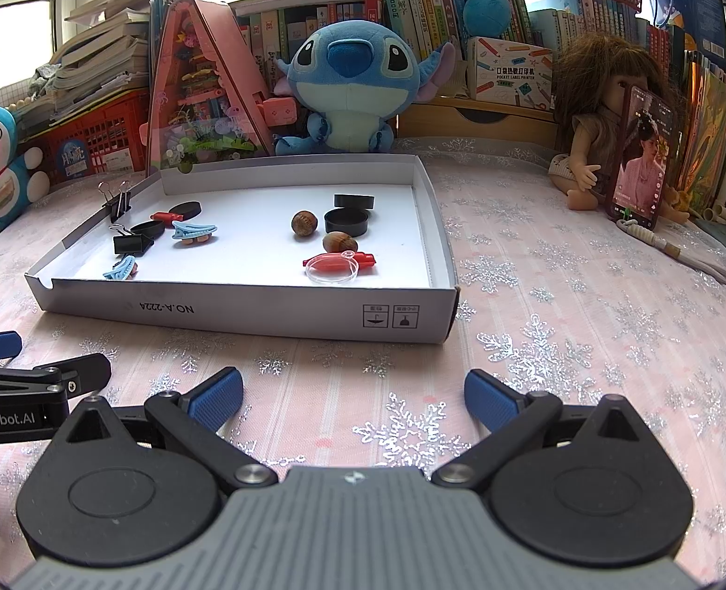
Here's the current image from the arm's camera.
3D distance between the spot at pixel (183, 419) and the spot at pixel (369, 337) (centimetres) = 11.2
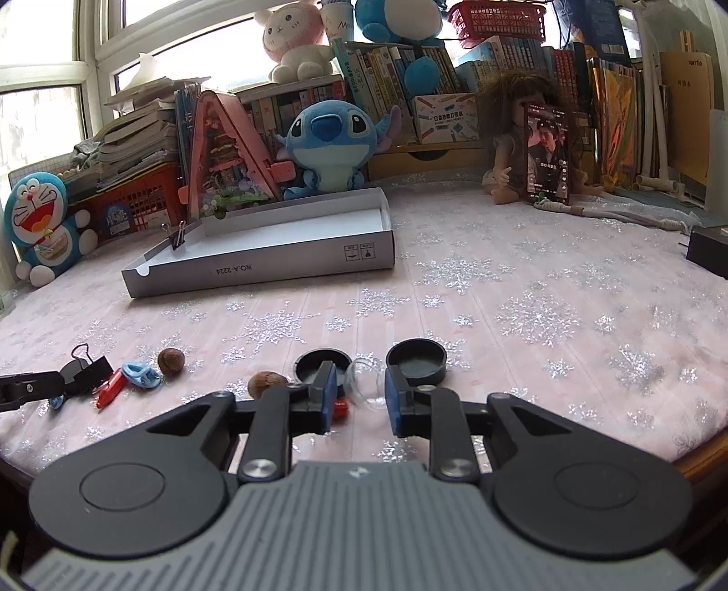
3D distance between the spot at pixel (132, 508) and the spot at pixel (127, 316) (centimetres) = 32.8
